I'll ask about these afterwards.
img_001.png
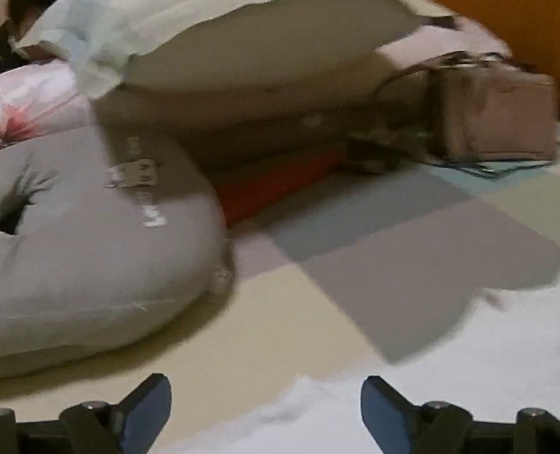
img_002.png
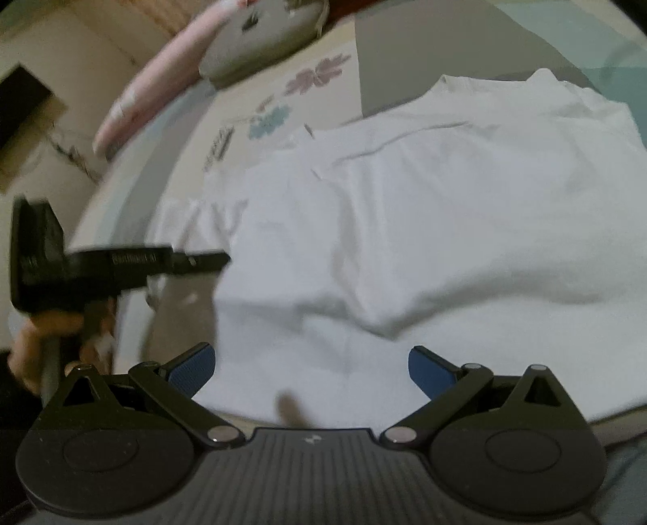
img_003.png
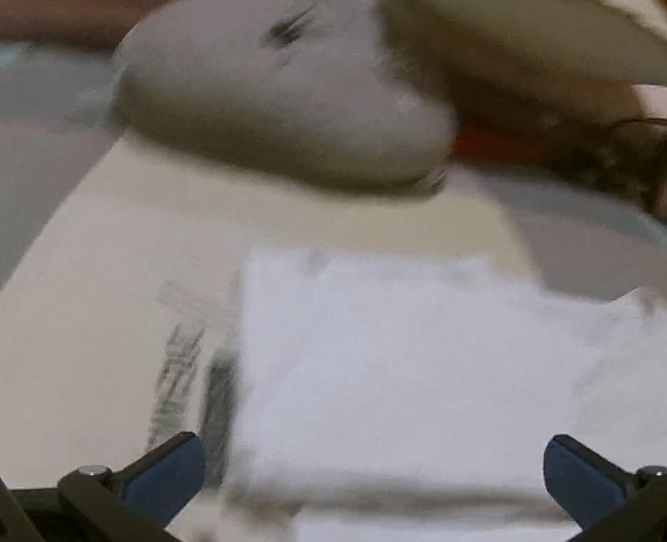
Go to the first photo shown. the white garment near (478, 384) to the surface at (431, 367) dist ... 27 mm
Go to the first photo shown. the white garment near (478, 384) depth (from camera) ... 195 mm
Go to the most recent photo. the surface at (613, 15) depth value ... 446 mm
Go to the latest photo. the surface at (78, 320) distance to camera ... 233 mm
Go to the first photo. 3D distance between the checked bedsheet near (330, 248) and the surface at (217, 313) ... 96 mm
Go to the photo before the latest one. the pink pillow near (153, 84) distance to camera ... 776 mm
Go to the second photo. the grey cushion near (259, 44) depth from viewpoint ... 450 mm
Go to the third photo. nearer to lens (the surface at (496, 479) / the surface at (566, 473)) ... The surface at (566, 473)
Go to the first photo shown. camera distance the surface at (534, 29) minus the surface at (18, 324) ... 466 mm
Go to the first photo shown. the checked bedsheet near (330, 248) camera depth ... 316 mm
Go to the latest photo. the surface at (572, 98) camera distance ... 644 mm
